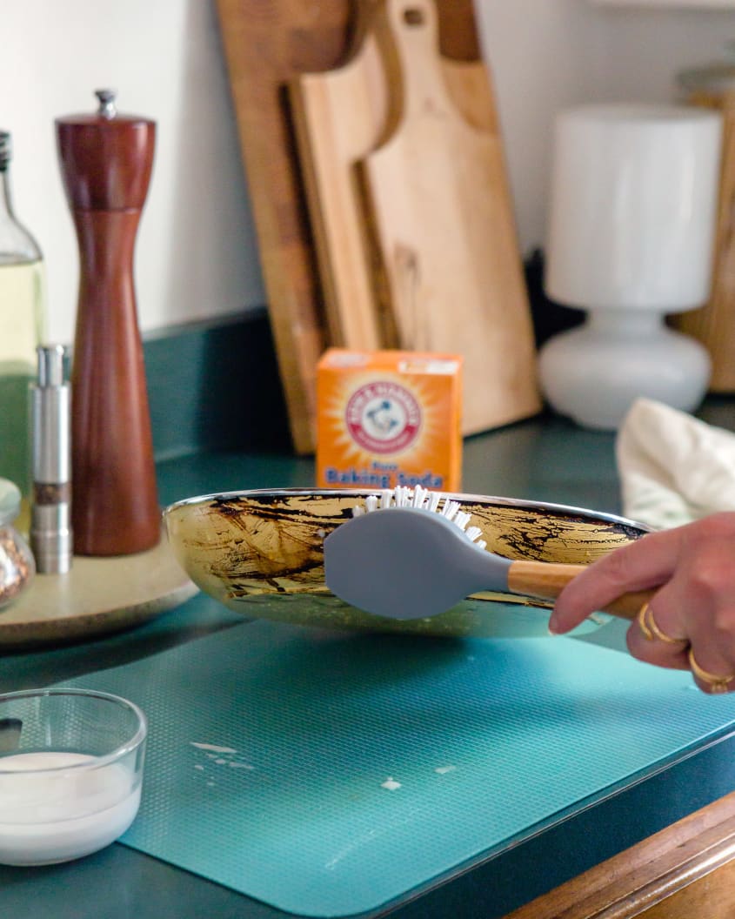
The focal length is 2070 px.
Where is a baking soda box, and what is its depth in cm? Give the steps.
Pixel: (390, 420)
Endpoints: (317, 411), (459, 427)
Size in pixels = sqrt((459 - 317)**2 + (427 - 411)**2) = 143 px
Real size ~ 8.8 cm
Depth = focal length * real size / size in pixels = 2070 * 8.8 / 143 = 127.4 cm
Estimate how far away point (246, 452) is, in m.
1.570
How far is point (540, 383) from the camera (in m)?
1.725
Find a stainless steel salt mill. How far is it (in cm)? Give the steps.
Pixel: (50, 464)
Endpoints: (50, 345), (52, 573)
Size in pixels = sqrt((52 - 50)**2 + (573 - 345)**2) = 228 px
Real size ~ 13.2 cm
Depth = focal length * real size / size in pixels = 2070 * 13.2 / 228 = 119.8 cm
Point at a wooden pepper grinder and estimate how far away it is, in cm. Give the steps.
Pixel: (108, 332)
Endpoints: (103, 90), (115, 553)
Size in pixels = sqrt((115 - 103)**2 + (553 - 90)**2) = 463 px
Real size ~ 27.8 cm
Depth = focal length * real size / size in pixels = 2070 * 27.8 / 463 = 124.3 cm
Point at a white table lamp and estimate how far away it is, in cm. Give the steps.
Pixel: (631, 256)
Endpoints: (614, 426), (641, 103)
Size in pixels = sqrt((641 - 614)**2 + (426 - 103)**2) = 324 px
Real size ~ 26.1 cm
Depth = focal length * real size / size in pixels = 2070 * 26.1 / 324 = 166.8 cm
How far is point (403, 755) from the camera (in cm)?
103.5
